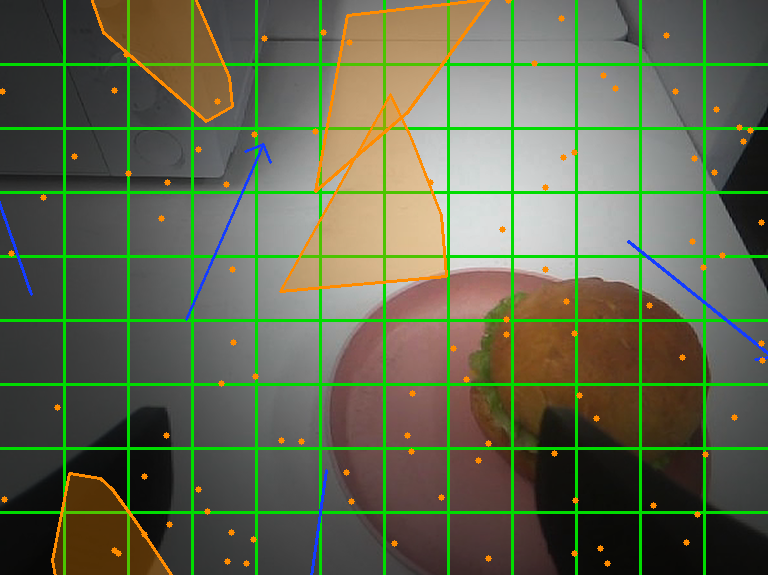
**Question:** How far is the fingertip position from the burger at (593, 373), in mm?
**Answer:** 210

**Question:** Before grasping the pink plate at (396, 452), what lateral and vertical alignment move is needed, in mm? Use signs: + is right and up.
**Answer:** [28, -151]

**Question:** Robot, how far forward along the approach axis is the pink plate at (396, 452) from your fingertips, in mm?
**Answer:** 210

